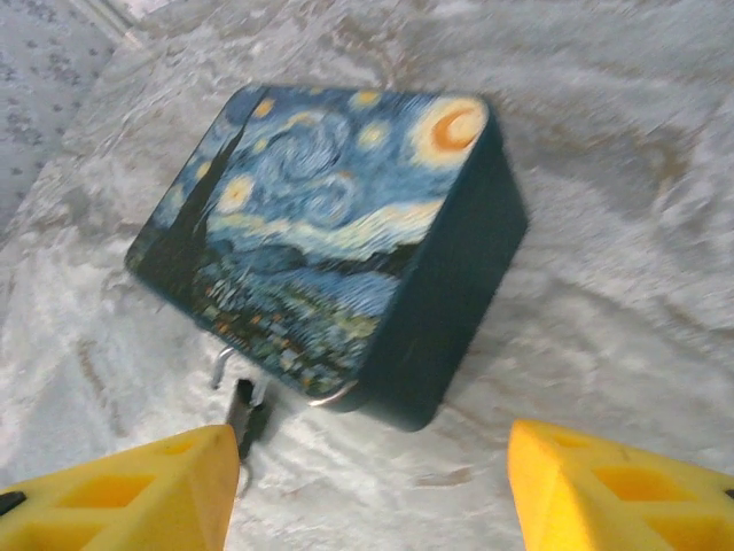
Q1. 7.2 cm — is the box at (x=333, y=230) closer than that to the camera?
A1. No

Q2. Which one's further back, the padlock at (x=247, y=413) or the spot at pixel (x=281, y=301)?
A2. The padlock at (x=247, y=413)

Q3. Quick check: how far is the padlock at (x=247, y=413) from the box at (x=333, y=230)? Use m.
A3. 0.123 m

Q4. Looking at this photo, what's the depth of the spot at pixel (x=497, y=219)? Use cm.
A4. 18.6 cm

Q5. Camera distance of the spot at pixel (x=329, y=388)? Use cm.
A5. 14.5 cm

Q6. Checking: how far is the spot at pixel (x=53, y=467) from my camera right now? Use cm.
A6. 31.6 cm

